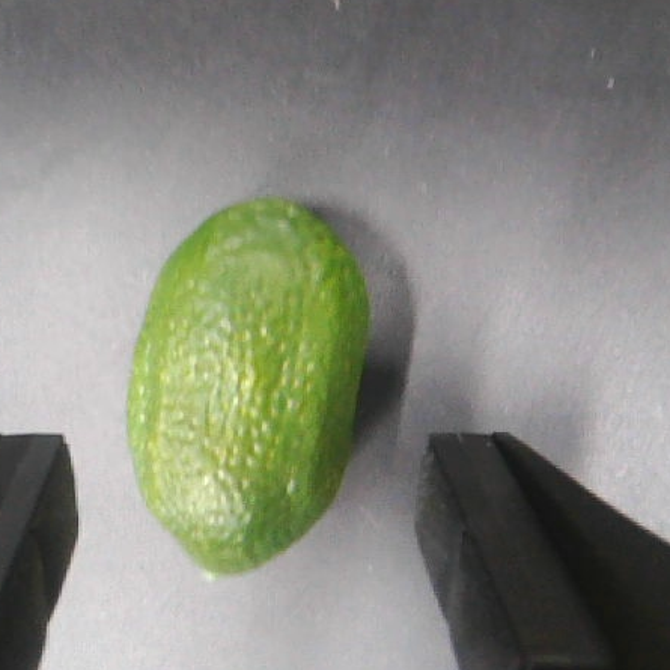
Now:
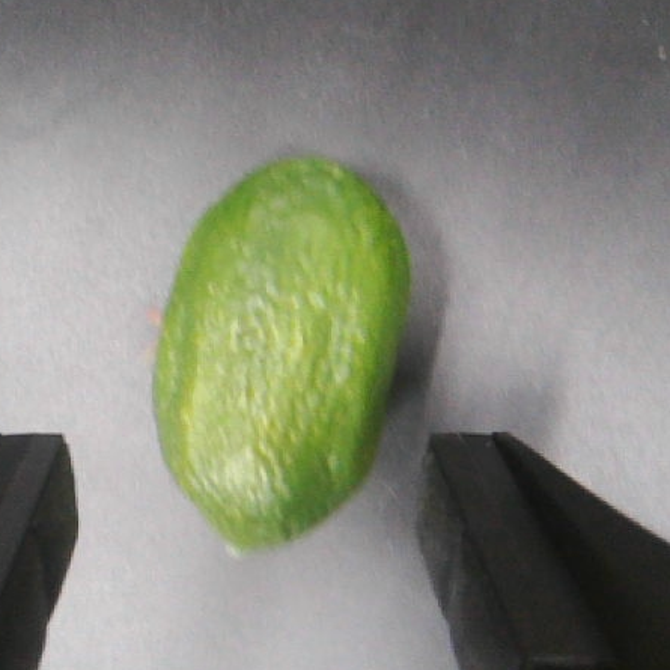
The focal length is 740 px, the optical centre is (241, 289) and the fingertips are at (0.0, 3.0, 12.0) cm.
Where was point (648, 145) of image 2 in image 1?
[603, 171]
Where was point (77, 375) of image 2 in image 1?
[69, 411]
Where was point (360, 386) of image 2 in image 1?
[312, 412]
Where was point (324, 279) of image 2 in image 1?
[275, 312]
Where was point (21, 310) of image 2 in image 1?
[16, 350]
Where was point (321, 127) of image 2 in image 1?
[288, 167]
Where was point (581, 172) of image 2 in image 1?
[542, 201]
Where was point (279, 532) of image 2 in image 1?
[243, 554]
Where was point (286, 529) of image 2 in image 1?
[250, 551]
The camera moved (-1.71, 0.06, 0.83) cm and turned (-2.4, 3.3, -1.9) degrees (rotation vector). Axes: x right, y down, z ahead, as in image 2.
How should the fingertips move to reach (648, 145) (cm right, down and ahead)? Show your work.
In image 1: (603, 171)
Lens distortion: small
Corrected for the turn = (603, 171) rotated by (2.4, -3.3, 1.9) degrees = (558, 154)
Shift in x = 558 − 648 = -90 px
Pixels from centre = 558 − 241 = 317 px
Depth = (focal length × move right − pixels from centre × move ahead) ÷ shift = (740 × (-1.71) − 317 × 0.83) ÷ (-90) = (-1265.4 − 263.11) ÷ (-90) = -1528.51 ÷ (-90) = 17.0 cm
Right of the camera ≈ 9.2 cm
Down from the camera ≈ -3.3 cm
Offset = (right, down, depth) − fingertips = (9.2, -3.3, 17.0) − (0.0, 3.0, 12.0) = (9.2, -6.3, 5.0) cm
Is that point where the fingertips would close? no
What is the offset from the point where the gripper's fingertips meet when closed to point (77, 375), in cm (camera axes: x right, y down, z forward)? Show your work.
In image 1: (69, 411)
Lens distortion: small
Corrected for the turn = (69, 411) rotated by (2.4, -3.3, 1.9) degrees = (21, 374)
Shift in x = 21 − 77 = -56 px
Pixels from centre = 21 − 241 = -220 px
Depth = (focal length × move right − pixels from centre × move ahead) ÷ shift = (740 × (-1.71) − (-220) × 0.83) ÷ (-56) = (-1265.4 − (-182.6)) ÷ (-56) = -1082.8 ÷ (-56) = 19.3 cm
Right of the camera = (x − centre x) × depth ÷ focal length = (77 − 241) × 19.3 ÷ 740 = -4.3 cm
Down from the camera = (y − centre y) × depth ÷ focal length = (375 − 289) × 19.3 ÷ 740 = 2.2 cm
Offset = (right, down, depth) − fingertips = (-4.3, 2.2, 19.3) − (0.0, 3.0, 12.0) = (-4.3, -0.8, 7.3) cm
Is that point where the fingertips would close? no
